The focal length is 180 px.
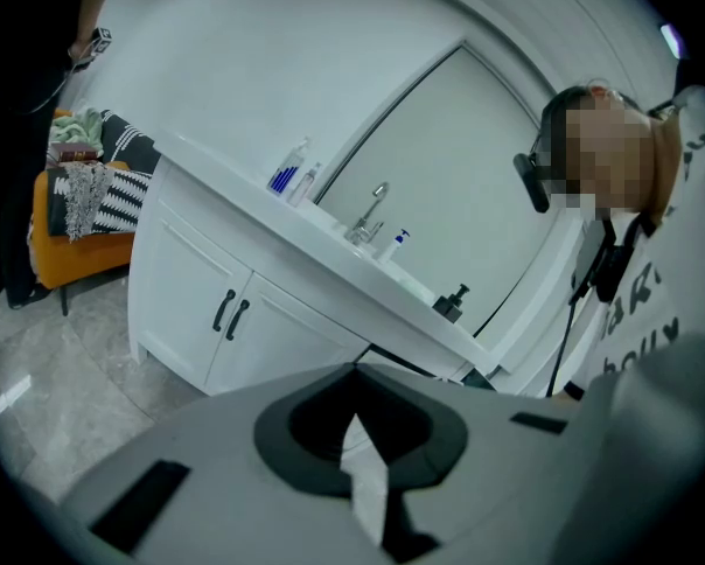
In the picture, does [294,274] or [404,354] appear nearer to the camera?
[294,274]

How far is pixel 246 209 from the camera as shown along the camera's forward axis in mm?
243

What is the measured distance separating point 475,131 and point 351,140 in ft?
2.73

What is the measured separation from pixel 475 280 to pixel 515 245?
44.3 cm

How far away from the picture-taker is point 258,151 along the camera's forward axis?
60.6cm

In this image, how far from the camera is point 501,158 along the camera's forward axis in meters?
0.80

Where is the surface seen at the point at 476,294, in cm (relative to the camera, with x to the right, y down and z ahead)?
(90.7, 9.4, 112.4)

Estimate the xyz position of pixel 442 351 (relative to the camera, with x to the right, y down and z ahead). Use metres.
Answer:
(0.229, 0.178, 0.401)

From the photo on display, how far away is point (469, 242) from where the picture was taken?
98.7cm

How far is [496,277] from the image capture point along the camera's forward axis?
1.09 m

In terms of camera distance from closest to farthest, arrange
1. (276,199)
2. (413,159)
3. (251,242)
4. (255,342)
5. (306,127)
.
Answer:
(276,199)
(251,242)
(255,342)
(306,127)
(413,159)

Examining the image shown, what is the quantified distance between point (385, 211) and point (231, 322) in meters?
0.86

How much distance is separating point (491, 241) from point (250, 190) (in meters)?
1.35

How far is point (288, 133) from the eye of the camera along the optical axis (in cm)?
59.2

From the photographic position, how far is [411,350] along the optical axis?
395mm

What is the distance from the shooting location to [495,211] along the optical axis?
3.033 feet

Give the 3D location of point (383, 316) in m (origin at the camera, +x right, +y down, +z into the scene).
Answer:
(0.064, 0.072, 0.359)

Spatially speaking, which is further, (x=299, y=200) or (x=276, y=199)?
(x=299, y=200)

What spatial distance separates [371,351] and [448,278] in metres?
0.91

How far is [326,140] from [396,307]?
73.7 centimetres

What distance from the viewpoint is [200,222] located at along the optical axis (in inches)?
10.80

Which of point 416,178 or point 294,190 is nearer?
point 294,190

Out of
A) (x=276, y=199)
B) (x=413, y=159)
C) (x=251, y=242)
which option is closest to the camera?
(x=276, y=199)
